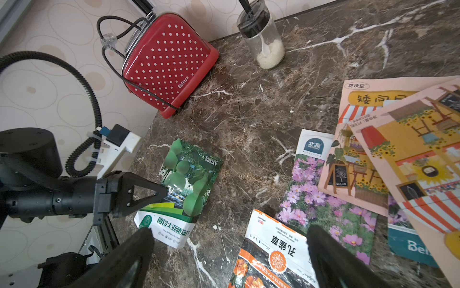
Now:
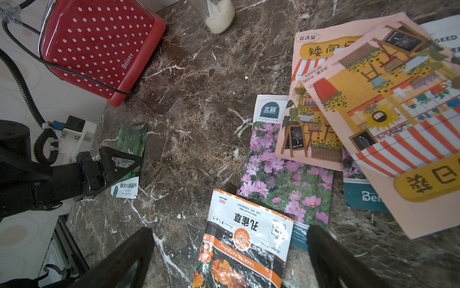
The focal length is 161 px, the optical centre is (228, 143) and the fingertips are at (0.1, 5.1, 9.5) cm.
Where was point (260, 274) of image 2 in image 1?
out of view
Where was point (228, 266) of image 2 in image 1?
[261, 285]
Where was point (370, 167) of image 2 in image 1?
[419, 219]
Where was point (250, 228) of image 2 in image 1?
[287, 253]
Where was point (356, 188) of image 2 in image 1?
[401, 236]
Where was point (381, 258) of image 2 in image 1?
out of view
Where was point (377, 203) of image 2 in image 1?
[425, 256]
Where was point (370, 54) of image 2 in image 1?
[422, 111]
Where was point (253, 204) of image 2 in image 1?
[292, 230]
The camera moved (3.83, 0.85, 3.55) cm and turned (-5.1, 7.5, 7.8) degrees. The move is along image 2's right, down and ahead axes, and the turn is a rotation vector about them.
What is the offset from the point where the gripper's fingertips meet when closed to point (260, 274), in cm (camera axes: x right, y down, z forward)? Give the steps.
In image 1: out of view, so can't triangulate
Estimated depth: about 18.5 cm
Right of the camera: about 3.7 cm
Down from the camera: about 14.1 cm
From the fingertips = (right, down, depth) - fingertips = (3.7, 14.1, 18.5) - (0.1, 5.1, 9.5) = (3.6, 9.0, 9.0) cm
If I closed now, would that point be between the fingertips? no
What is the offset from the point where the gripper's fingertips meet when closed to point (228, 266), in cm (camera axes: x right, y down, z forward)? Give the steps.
In image 1: (261, 285)
Lens distortion: small
Corrected for the turn = (261, 285) rotated by (5.1, -7.5, -7.8) degrees = (254, 255)
Parallax in x = 254 - 228 = 26 px
Pixels from centre = 254 - 228 = 26 px
Depth = (focal length * move right - pixels from centre * move ahead) / parallax = (161 * 3.83 - 26 * 3.55) / 26 = (616.63 - 92.3) / 26 = 524.33 / 26 = 20.2 cm
Right of the camera: about 0.0 cm
Down from the camera: about 14.5 cm
From the fingertips = (right, down, depth) - fingertips = (0.0, 14.5, 20.2) - (0.1, 5.1, 9.5) = (-0.1, 9.4, 10.7) cm
If I closed now, would that point be between the fingertips? no
